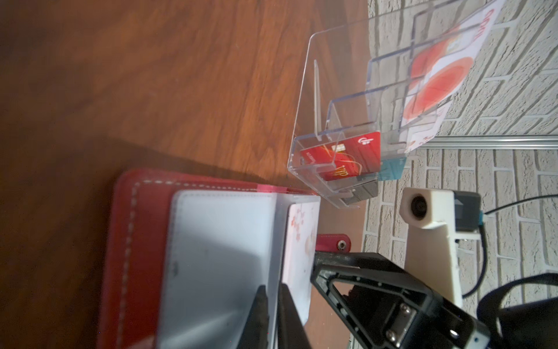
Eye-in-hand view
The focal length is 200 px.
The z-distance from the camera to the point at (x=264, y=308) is 3.0 in.
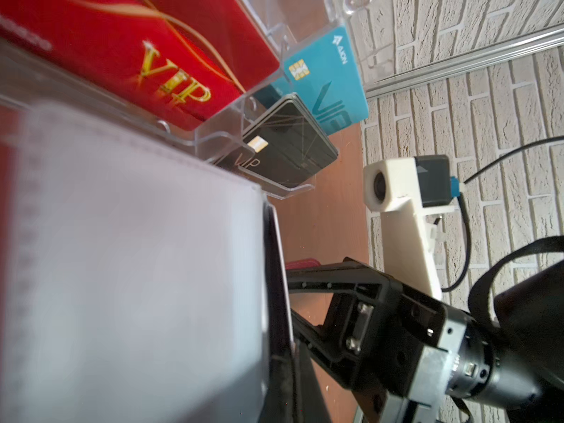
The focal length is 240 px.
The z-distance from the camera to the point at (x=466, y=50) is 24.3 in.
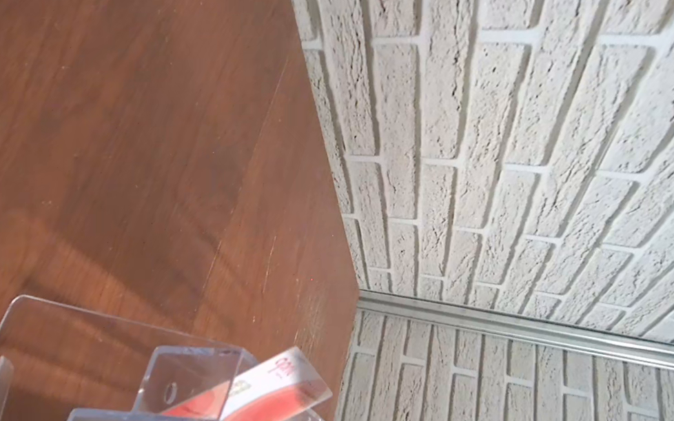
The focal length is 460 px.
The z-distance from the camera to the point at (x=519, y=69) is 17.7 in.
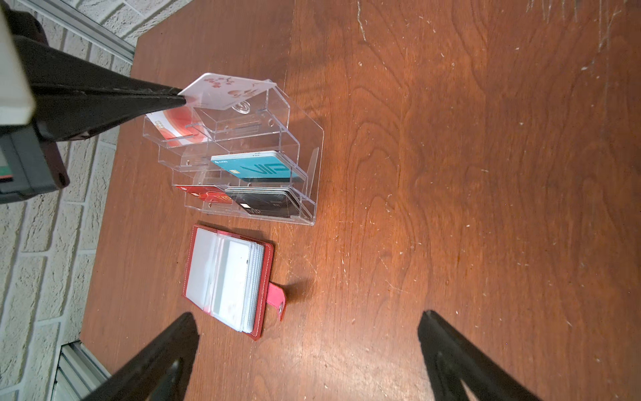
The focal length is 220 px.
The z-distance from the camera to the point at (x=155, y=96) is 6.0 in.
